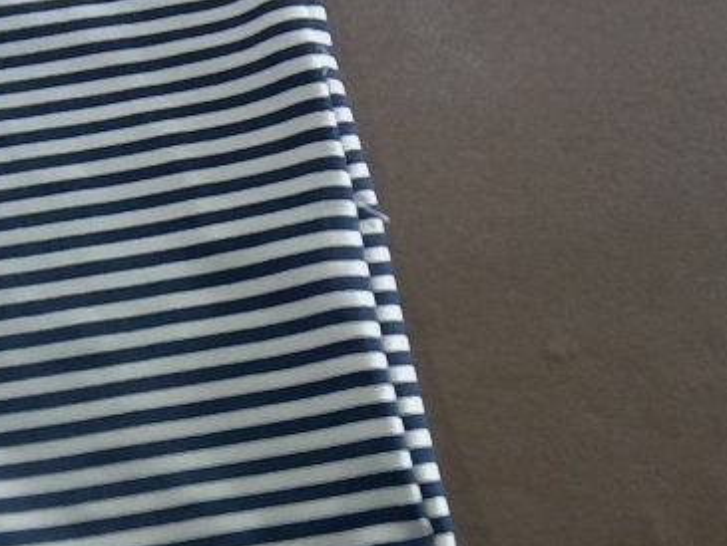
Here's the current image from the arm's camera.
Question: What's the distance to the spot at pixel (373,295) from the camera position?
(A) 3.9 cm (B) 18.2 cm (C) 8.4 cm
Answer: B

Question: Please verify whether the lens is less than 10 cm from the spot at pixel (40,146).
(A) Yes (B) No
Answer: B

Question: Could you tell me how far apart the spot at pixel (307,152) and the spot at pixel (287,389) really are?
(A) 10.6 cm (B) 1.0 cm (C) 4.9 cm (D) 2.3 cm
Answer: C

